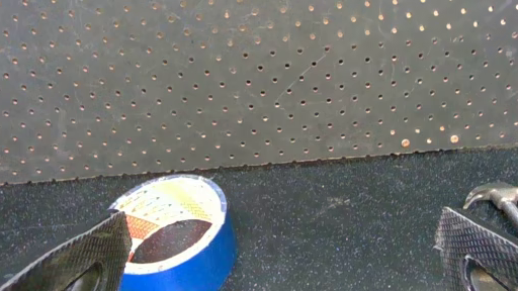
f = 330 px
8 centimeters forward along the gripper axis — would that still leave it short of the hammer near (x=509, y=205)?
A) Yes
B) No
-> A) Yes
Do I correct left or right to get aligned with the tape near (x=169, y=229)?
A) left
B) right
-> A) left
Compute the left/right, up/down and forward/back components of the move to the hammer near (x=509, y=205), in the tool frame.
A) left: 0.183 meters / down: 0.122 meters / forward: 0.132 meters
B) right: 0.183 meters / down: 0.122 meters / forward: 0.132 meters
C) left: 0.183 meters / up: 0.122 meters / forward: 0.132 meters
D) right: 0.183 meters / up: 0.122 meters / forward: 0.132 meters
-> B) right: 0.183 meters / down: 0.122 meters / forward: 0.132 meters
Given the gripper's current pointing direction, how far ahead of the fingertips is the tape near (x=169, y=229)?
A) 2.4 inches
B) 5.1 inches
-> B) 5.1 inches
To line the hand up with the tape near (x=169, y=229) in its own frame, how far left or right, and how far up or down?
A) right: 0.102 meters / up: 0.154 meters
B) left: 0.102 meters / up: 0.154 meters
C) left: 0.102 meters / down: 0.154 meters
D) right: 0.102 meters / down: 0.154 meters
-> C) left: 0.102 meters / down: 0.154 meters
